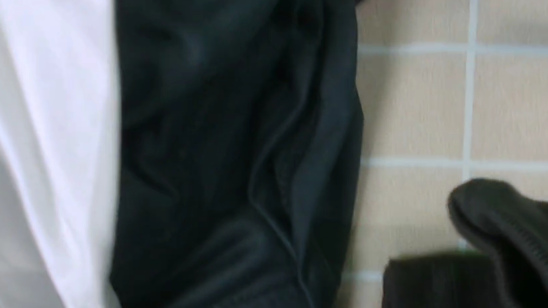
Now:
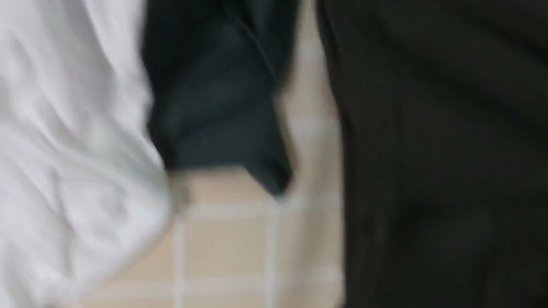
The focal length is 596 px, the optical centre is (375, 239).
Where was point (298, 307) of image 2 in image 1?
out of view
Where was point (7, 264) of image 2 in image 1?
out of view
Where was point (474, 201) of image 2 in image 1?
out of view
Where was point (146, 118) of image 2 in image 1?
out of view
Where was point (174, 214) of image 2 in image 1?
out of view
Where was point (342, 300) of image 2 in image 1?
out of view
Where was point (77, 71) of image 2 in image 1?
out of view
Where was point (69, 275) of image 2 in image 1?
out of view
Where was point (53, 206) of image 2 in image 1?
out of view
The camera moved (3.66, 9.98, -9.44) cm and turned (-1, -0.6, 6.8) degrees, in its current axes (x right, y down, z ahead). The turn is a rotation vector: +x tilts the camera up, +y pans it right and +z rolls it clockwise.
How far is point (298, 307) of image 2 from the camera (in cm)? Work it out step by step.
Same point in image 1: out of view, so can't triangulate
Depth by eye ~ 28.1 cm
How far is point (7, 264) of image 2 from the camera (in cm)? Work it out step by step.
Same point in image 1: out of view, so can't triangulate
Depth by eye ~ 27.2 cm
